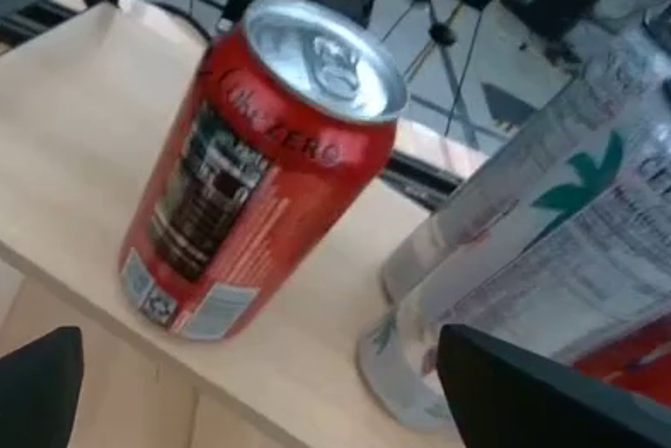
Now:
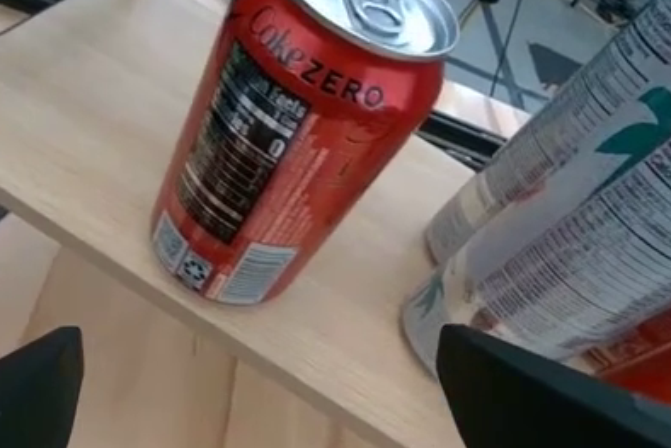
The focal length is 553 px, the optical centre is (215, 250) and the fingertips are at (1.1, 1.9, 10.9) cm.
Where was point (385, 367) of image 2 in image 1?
[342, 401]
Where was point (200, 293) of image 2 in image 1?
[164, 328]
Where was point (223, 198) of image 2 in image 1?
[190, 240]
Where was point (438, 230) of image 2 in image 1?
[394, 270]
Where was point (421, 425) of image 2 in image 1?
out of view
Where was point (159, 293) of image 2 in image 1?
[124, 328]
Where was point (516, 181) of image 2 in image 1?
[464, 227]
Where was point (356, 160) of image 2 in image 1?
[315, 209]
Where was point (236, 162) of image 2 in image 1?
[203, 207]
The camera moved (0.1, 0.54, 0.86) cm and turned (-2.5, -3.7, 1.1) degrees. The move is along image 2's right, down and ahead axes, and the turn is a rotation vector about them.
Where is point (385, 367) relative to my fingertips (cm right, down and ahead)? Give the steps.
In image 1: (342, 401)
Lens distortion: small
With the camera's turn undone = (342, 401) rotated by (2.5, 3.7, -1.1) degrees = (381, 375)
Disparity in y = 375 - 367 = 8 px, too small to triangulate
Estimated depth ≈ 23.6 cm
Right of the camera = (x - centre x) * depth / focal length = (385 - 215) * 23.6 / 553 = 7.3 cm
Down from the camera = (y - centre y) * depth / focal length = (367 - 250) * 23.6 / 553 = 5.0 cm
From the fingertips = (right, down, depth) - fingertips = (7.3, 5.0, 23.6) - (1.1, 1.9, 10.9) = (6.2, 3.1, 12.7) cm
Would closing now pinch that exact spot? no
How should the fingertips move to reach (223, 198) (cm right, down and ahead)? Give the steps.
In image 1: (190, 240)
Lens distortion: small
With the camera's turn undone = (190, 240) rotated by (2.5, 3.7, -1.1) degrees = (225, 216)
Disparity in y = 216 - 198 = 18 px
Pixels from centre = 216 - 250 = -34 px
Depth = (focal length * move down - pixels from centre * move ahead) / disparity = (553 * 0.54 - (-34) * 0.86) / 18 = (298.62 - (-29.24)) / 18 = 327.86 / 18 = 18.2 cm
Right of the camera = (x - centre x) * depth / focal length = (223 - 215) * 18.2 / 553 = 0.3 cm
Down from the camera = (y - centre y) * depth / focal length = (198 - 250) * 18.2 / 553 = -1.7 cm
From the fingertips = (right, down, depth) - fingertips = (0.3, -1.7, 18.2) - (1.1, 1.9, 10.9) = (-0.8, -3.6, 7.3) cm
Would closing now pinch that exact spot? no
